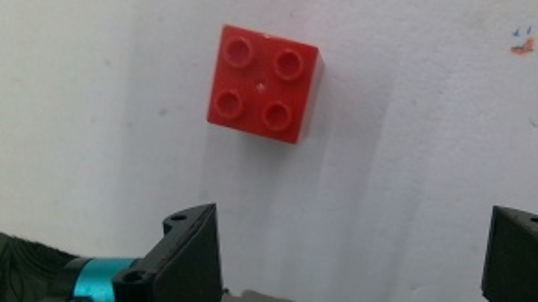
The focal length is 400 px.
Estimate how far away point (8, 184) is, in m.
0.18
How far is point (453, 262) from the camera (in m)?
0.17
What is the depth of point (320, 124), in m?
0.16
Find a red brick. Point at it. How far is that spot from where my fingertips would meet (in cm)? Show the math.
Where the fingertips would meet: at (348, 237), depth ~ 11.4 cm
Red brick: at (264, 82), depth ~ 12.5 cm
Ahead = object depth - fingertip depth = 12.5 - 11.4 = 1.1 cm
Right of the fingertips ~ -2.5 cm
Down from the fingertips ~ -4.8 cm
Straight-line distance = sqrt(ahead**2 + right**2 + down**2) = sqrt(1.1**2 + (-2.5)**2 + (-4.8)**2) = 5.5 cm
